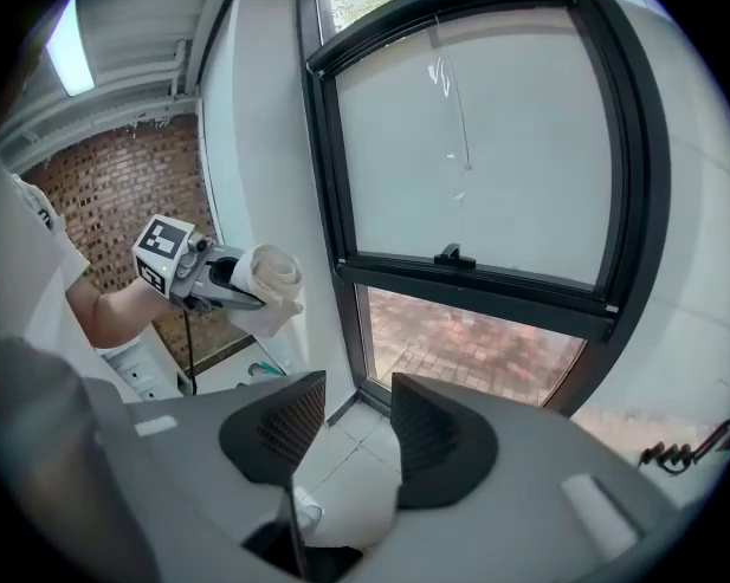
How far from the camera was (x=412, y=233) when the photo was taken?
1.568 ft

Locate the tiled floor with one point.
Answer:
(338, 462)

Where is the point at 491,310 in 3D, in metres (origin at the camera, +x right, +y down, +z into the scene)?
(0.288, 0.044, 0.359)

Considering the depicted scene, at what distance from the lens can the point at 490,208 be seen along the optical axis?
1.073 ft

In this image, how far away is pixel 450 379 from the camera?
111.7cm

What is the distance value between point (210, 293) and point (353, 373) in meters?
0.83

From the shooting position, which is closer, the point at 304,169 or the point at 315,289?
the point at 304,169

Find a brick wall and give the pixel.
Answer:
(104,166)

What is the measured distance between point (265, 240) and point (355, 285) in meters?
0.39

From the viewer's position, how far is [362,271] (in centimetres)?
56.9

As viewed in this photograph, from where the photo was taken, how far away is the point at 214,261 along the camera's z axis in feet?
0.72

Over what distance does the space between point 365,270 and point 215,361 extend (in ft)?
5.47

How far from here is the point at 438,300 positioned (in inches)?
17.33

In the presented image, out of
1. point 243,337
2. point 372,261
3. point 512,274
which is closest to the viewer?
point 512,274

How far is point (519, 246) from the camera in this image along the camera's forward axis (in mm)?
318

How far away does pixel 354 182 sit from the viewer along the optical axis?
52.0 cm

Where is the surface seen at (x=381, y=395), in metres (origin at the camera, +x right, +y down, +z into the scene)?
(0.090, 0.560, 0.884)

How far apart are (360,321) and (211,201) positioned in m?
1.19

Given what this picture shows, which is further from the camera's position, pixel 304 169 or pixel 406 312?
pixel 406 312
